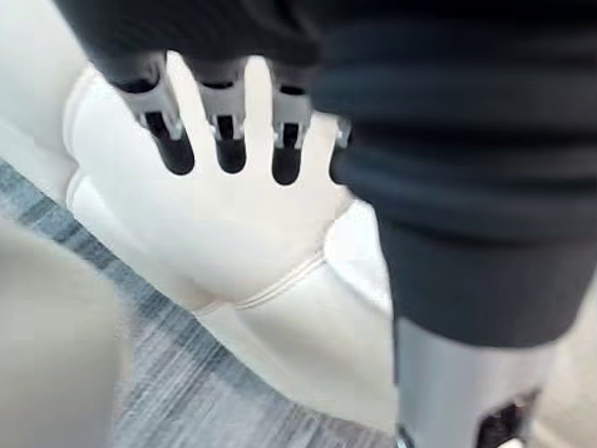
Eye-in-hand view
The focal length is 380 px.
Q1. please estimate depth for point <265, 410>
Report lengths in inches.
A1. around 25.2 in

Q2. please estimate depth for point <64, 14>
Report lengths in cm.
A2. around 7.4 cm

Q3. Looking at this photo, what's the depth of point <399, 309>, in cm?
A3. around 6.6 cm

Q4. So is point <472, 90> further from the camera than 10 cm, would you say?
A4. no

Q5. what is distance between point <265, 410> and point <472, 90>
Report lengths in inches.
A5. around 27.2 in

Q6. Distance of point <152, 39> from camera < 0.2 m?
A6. yes

